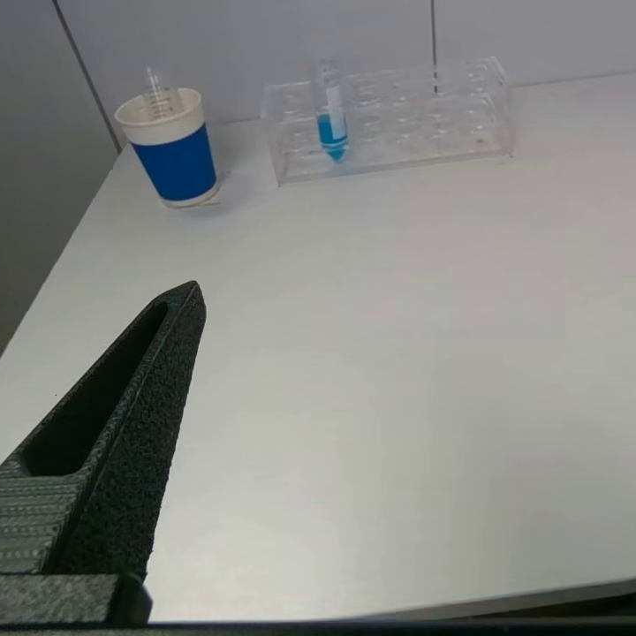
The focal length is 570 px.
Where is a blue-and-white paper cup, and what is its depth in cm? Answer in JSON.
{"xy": [170, 142], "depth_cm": 50.4}
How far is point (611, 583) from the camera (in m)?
0.26
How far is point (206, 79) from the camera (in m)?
0.68
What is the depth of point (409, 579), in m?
0.27
